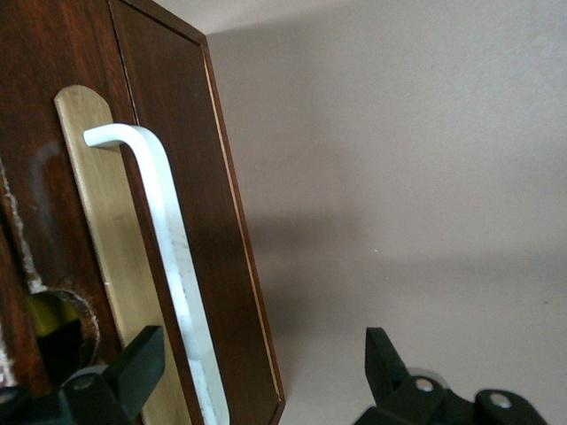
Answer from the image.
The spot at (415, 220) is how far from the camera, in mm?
About 267 millimetres.
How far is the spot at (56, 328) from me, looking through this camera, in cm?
About 13.3 centimetres.
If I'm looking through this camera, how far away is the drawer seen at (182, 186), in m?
About 0.227 metres.
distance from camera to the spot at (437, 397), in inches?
About 3.9 inches.
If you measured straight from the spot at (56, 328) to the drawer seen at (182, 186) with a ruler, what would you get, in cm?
About 11.6 centimetres.
